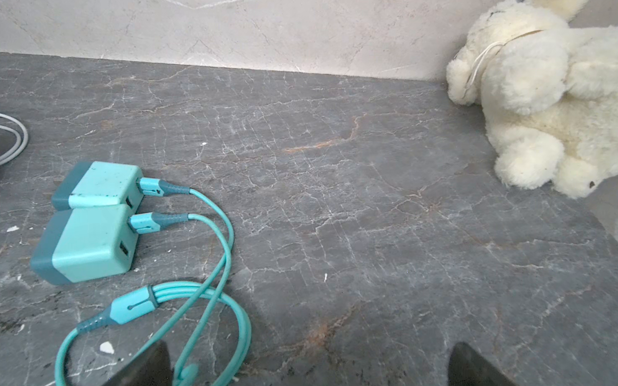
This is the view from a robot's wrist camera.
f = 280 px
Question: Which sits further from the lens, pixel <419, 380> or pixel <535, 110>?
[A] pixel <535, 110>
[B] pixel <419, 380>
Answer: A

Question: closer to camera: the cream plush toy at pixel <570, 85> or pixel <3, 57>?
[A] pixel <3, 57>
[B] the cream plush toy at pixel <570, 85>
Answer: B

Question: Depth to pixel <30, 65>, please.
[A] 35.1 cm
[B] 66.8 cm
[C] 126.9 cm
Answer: A

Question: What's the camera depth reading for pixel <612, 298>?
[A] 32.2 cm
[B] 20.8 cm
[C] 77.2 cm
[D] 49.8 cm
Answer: B

